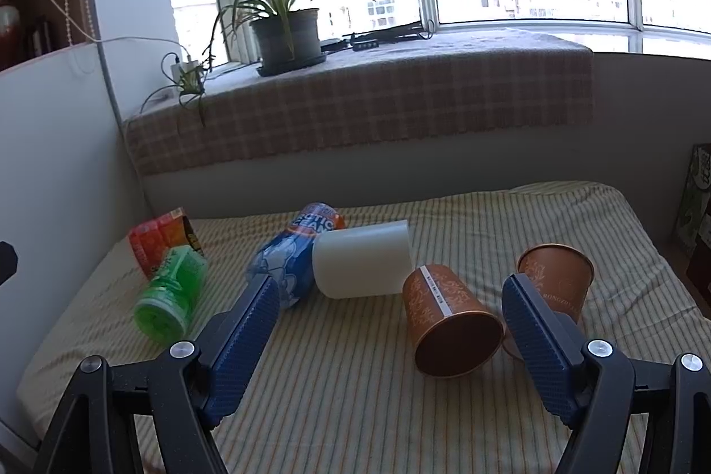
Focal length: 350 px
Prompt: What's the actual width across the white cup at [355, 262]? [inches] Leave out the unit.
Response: 3.6

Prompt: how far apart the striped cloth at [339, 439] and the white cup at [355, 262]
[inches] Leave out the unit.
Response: 6.3

